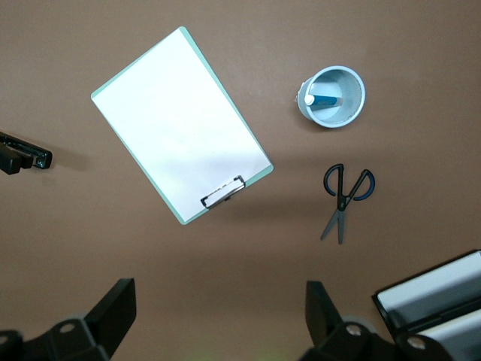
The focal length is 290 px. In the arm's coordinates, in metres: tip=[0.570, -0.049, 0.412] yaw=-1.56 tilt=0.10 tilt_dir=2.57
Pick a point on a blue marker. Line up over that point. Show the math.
Blue marker: at (321, 101)
Where the gripper would land: (246, 169)
Offset right in the image ≈ 0.119 m
Offset up in the image ≈ 0.121 m
Image right, in the arm's axes = (cos(yaw), sin(yaw)) = (cos(-1.56), sin(-1.56)) = (0.011, -1.000)
Image up, in the arm's axes = (-sin(yaw), cos(yaw)) = (1.000, 0.011)
Move = offset right × image right + offset up × image up = 0.119 × (0.011, -1.000) + 0.121 × (1.000, 0.011) = (0.122, -0.118) m
Target = tip + move = (0.570, -0.049) + (0.122, -0.118) = (0.692, -0.167) m
Length of the move = √(0.122² + (-0.118)²) = 0.170 m
Lined up to begin with (within 0.02 m)? 0.170 ≥ 0.02, so no
